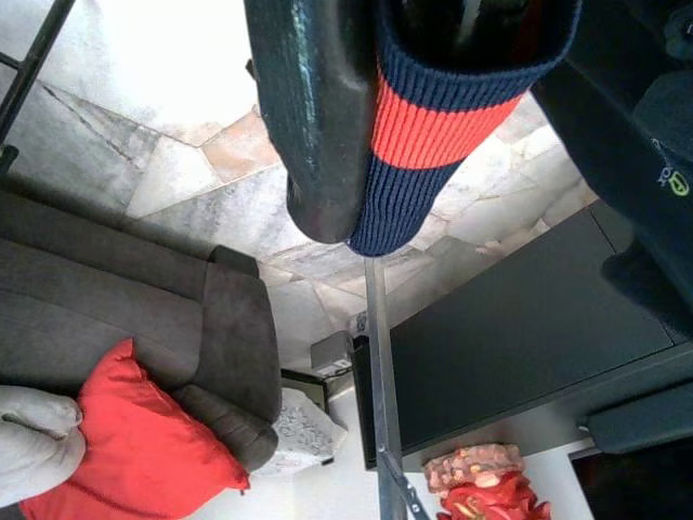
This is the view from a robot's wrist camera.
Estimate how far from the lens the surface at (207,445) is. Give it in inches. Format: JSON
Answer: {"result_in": 31.1}
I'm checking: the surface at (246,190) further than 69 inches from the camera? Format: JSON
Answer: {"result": false}
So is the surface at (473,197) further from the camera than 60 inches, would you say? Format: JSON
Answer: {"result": false}
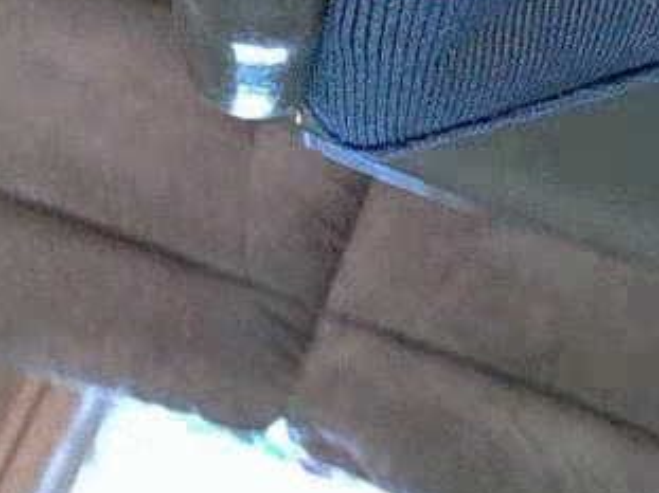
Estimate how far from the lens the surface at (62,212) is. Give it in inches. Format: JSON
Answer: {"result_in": 35.1}
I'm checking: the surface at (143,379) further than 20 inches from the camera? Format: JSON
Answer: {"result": true}
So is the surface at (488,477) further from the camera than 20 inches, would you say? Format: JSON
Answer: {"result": true}
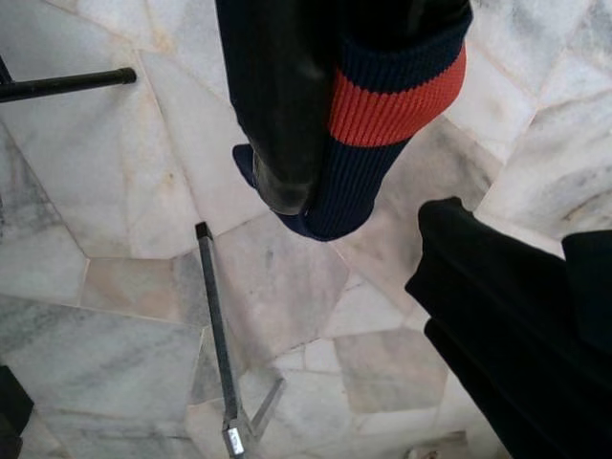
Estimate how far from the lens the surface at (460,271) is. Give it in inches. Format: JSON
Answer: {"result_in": 18.6}
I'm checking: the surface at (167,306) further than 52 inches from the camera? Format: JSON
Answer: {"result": false}
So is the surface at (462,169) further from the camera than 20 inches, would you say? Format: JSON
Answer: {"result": true}
